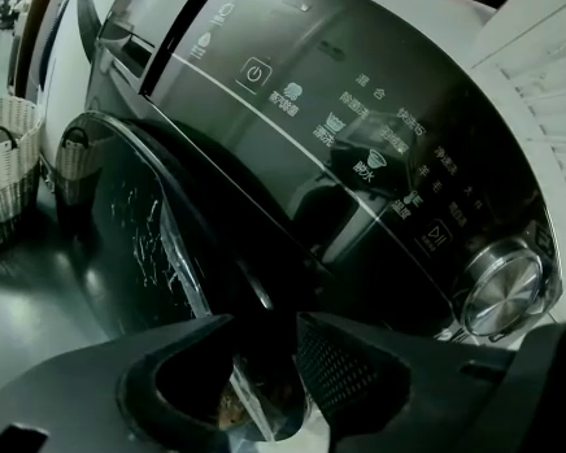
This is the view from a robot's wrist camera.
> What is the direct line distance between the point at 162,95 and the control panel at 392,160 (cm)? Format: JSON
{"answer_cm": 16}
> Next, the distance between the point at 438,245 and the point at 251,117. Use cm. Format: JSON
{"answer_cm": 13}
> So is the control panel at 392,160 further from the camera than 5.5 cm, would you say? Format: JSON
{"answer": true}
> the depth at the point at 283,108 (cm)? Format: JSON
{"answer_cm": 10}
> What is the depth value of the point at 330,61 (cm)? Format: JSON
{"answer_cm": 8}
